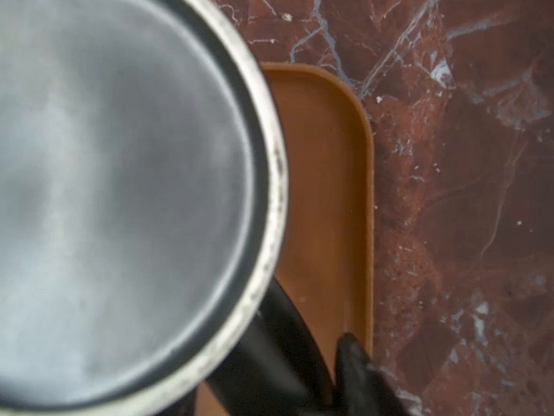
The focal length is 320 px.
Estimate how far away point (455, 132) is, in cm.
15.4
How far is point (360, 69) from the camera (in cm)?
15.4
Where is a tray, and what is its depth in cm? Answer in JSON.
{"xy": [325, 272], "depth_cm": 14.9}
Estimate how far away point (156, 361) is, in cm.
5.3
